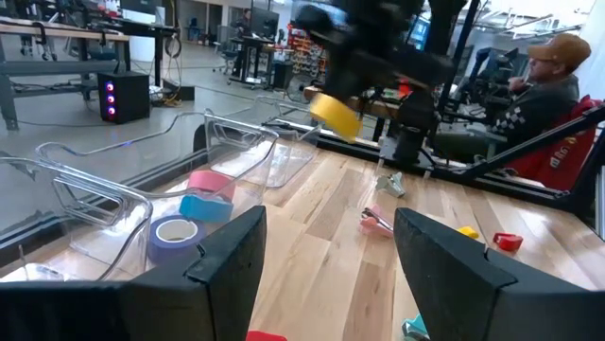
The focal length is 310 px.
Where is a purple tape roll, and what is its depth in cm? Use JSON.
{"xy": [177, 232], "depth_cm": 33.4}
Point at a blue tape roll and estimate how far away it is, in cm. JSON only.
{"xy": [211, 209], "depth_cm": 36.6}
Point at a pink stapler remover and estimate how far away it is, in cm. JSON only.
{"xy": [374, 225], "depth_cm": 46.0}
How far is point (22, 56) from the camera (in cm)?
327.5
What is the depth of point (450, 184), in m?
0.702
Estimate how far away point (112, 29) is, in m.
3.526
